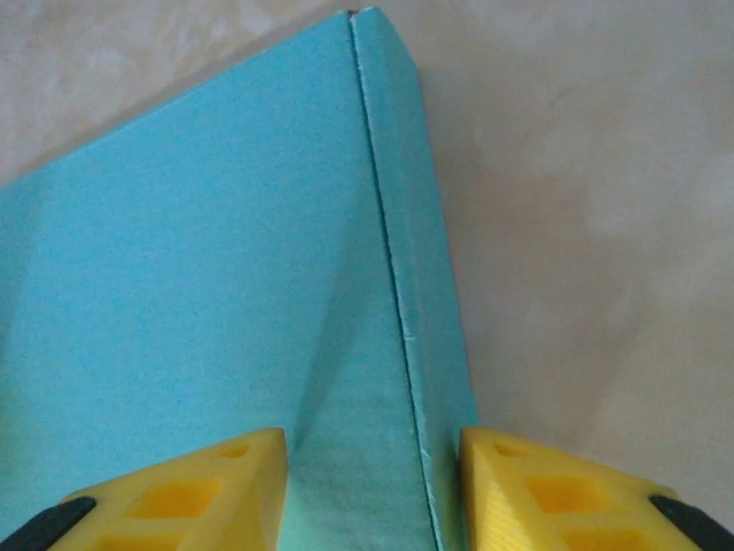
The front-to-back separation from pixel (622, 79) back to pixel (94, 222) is 26 mm.
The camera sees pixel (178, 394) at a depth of 107 mm.
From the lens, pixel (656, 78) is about 92 mm away.
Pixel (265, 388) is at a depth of 95 mm.
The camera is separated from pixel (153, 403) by 111 mm.
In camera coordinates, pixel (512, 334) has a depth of 104 mm.
